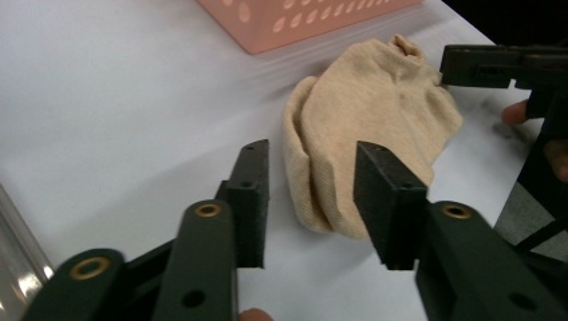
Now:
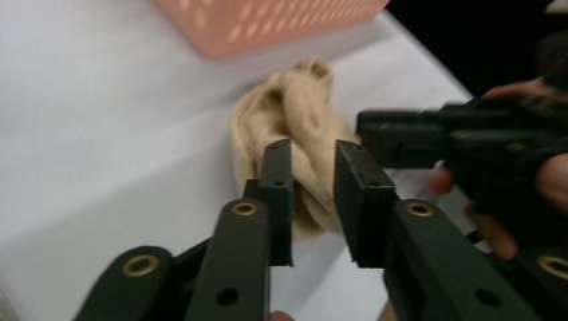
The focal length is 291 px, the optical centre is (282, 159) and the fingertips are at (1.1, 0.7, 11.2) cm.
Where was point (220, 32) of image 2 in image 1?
[264, 25]
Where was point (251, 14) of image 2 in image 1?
[295, 2]
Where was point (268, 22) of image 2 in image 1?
[313, 10]
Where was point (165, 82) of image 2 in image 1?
[211, 80]
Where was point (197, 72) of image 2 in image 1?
[244, 69]
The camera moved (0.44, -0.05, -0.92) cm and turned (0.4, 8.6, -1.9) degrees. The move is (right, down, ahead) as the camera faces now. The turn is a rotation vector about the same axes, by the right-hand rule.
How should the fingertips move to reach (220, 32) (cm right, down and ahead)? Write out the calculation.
Same point in image 1: (264, 25)
Lens distortion: small
Without the rotation = (264, 25) rotated by (-0.4, -8.6, 1.9) degrees = (224, 24)
Parallax in y = 24 - 32 = -8 px, too small to triangulate
Depth by eye: about 16.0 cm
Right of the camera = (x - centre x) * depth / focal length = (220 - 282) * 16.0 / 291 = -3.4 cm
Down from the camera = (y - centre y) * depth / focal length = (32 - 159) * 16.0 / 291 = -7.0 cm
From the fingertips = (right, down, depth) - fingertips = (-3.4, -7.0, 16.0) - (1.1, 0.7, 11.2) = (-4.5, -7.7, 4.8) cm
Would closing now pinch that exact spot? no
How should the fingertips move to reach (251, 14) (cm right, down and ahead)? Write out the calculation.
Same point in image 1: (295, 2)
Lens distortion: small
Without the rotation = (295, 2) rotated by (-0.4, -8.6, 1.9) degrees = (256, 4)
Parallax in y = 4 - 14 = -10 px
Pixels from centre = 4 - 159 = -155 px
Depth = (focal length * move down - pixels from centre * move ahead) / parallax = (291 * (-0.05) - (-155) * (-0.92)) / (-10) = (-14.55 - 142.6) / (-10) = -157.15 / (-10) = 15.7 cm
Right of the camera = (x - centre x) * depth / focal length = (251 - 282) * 15.7 / 291 = -1.7 cm
Down from the camera = (y - centre y) * depth / focal length = (14 - 159) * 15.7 / 291 = -7.8 cm
From the fingertips = (right, down, depth) - fingertips = (-1.7, -7.8, 15.7) - (1.1, 0.7, 11.2) = (-2.8, -8.5, 4.5) cm
Would closing now pinch that exact spot? no
